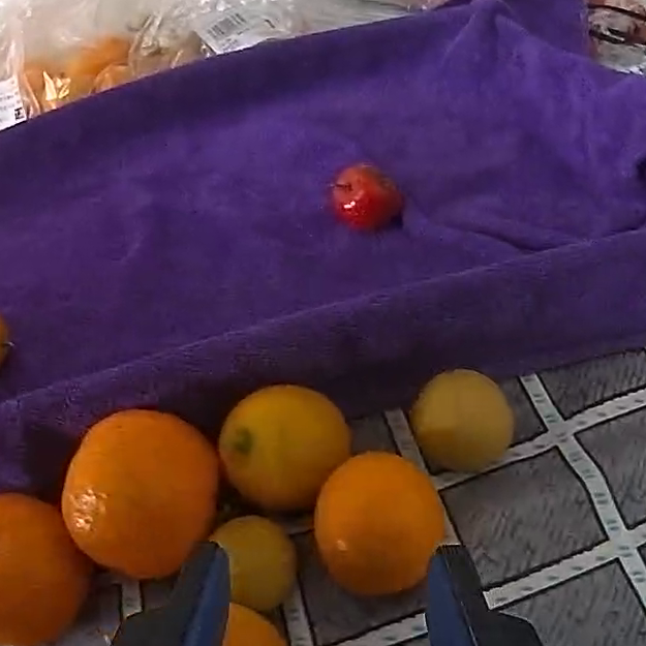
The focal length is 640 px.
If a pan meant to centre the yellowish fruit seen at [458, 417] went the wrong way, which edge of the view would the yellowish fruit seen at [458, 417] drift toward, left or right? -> Right
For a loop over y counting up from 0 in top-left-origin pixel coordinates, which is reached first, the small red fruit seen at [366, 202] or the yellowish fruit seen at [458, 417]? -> The small red fruit
